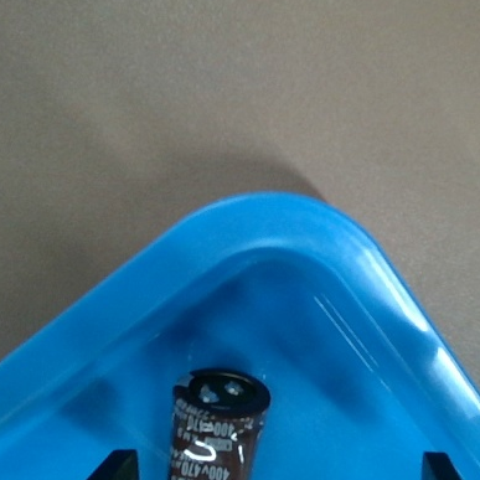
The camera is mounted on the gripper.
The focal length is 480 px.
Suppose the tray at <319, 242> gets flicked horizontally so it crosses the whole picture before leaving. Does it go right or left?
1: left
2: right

1

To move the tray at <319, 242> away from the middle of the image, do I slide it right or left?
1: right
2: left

1

